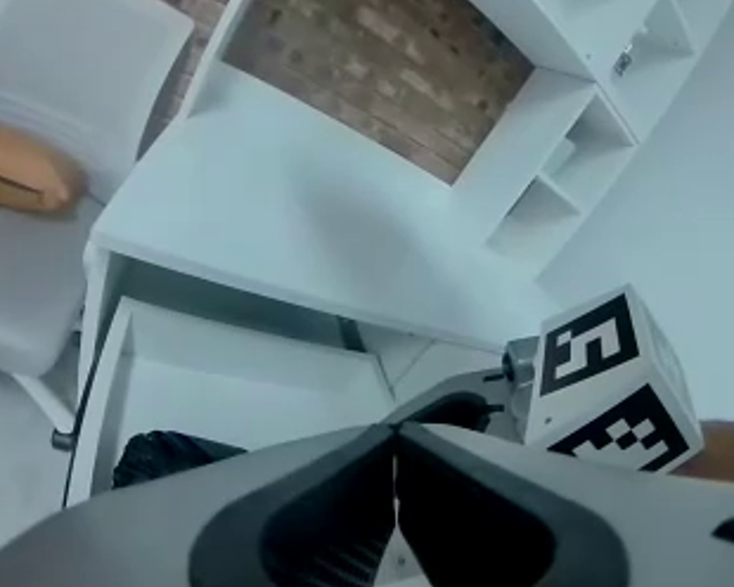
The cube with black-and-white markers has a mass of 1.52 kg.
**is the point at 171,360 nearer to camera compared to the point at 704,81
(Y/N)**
Y

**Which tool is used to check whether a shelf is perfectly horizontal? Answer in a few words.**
A spirit level

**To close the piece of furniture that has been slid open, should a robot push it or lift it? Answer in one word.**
Push

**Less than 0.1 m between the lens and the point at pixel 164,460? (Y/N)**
N

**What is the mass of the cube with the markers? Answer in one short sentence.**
The cube's mass is 1.52 kg.

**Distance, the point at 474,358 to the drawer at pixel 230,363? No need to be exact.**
Looks like 0.33 m.

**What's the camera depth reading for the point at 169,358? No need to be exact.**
The point at 169,358 sits about 0.41 m away.

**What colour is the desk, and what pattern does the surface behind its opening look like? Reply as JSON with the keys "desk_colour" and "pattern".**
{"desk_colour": "white", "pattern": "brick or wood-like planks"}

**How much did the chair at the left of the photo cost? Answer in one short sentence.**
The photo doesn't show what the chair cost, so I can't tell.

